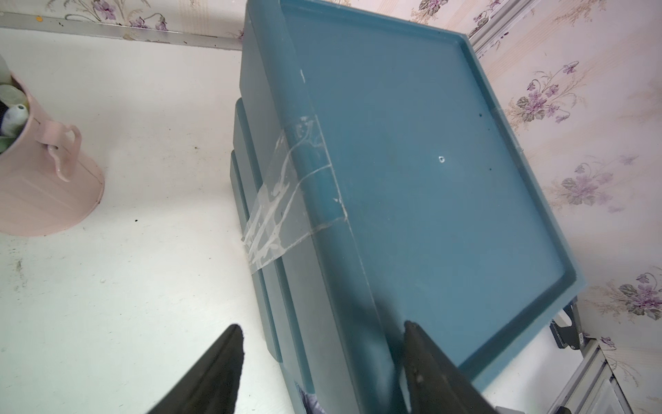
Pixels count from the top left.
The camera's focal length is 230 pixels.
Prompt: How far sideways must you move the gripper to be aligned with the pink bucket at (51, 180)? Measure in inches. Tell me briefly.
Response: Probably 8.5 inches left.

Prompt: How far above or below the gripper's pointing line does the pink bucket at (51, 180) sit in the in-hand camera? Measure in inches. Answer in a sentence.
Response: Nudge it 0.8 inches up.

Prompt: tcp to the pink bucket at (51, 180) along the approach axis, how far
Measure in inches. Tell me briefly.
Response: 4.3 inches in the pointing direction.

